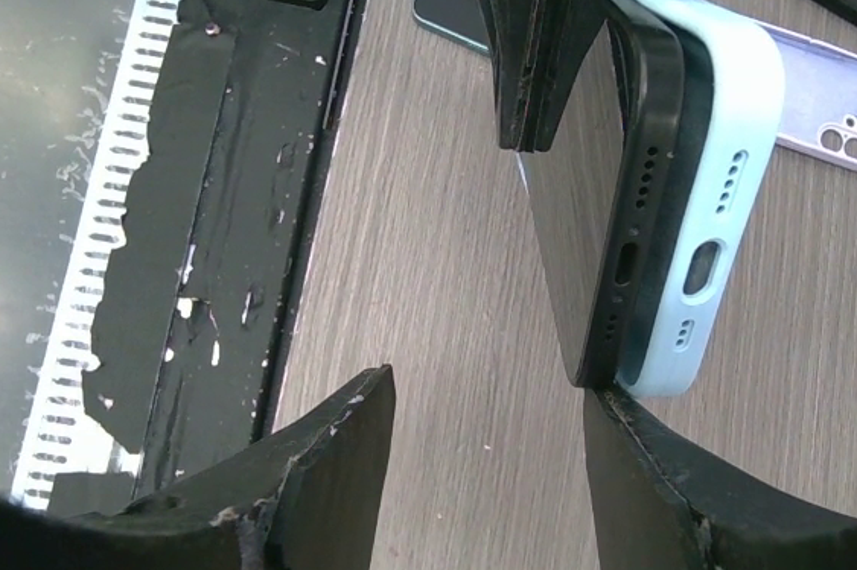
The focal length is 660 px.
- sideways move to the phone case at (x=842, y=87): 236 millimetres to the right
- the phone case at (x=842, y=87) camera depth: 445 millimetres
